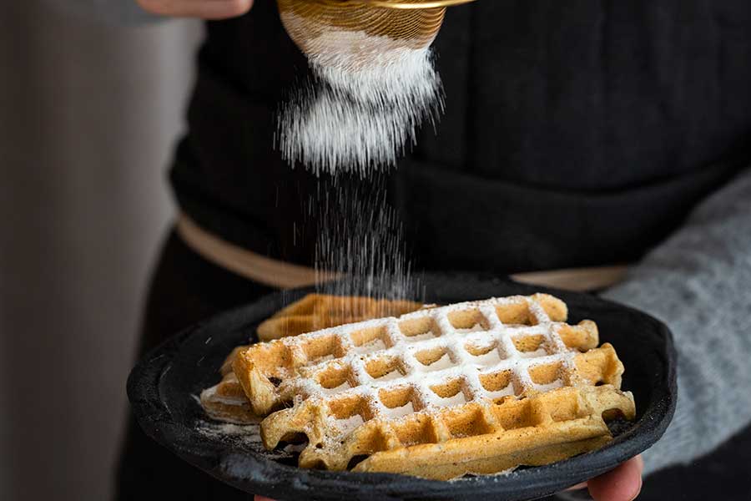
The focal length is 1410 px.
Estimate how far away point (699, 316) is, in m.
0.74
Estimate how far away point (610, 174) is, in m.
0.82
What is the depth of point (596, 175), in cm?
81.8
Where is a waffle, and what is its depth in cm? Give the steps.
Location: (440, 388)
Edge pixels: (249, 398), (620, 382)
Span in pixels = sqrt((620 - 249)^2 + (398 - 382)^2) = 371 px
Real span ≈ 16.5 cm
Depth = focal length * real span / span in pixels = 1410 * 16.5 / 371 = 62.7 cm
